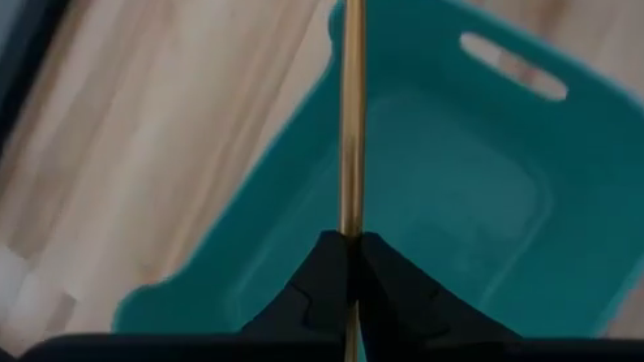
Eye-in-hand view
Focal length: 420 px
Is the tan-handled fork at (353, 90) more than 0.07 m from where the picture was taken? yes
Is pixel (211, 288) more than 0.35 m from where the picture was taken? no
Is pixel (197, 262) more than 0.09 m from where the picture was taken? yes
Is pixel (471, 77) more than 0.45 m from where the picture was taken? no
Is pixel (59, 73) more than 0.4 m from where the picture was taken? no
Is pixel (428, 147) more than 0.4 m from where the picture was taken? no
